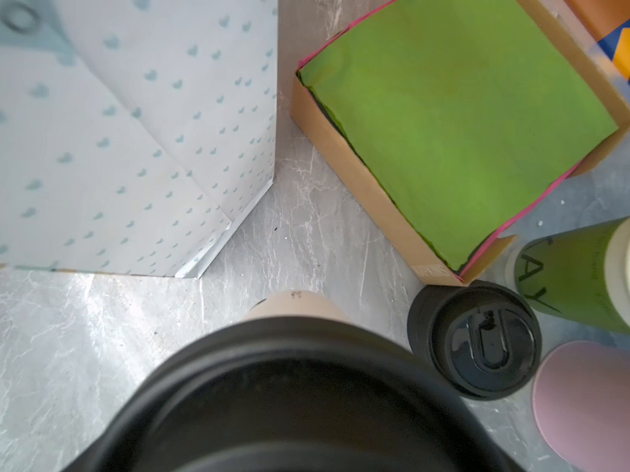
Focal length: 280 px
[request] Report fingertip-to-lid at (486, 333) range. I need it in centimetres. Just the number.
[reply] 19.0
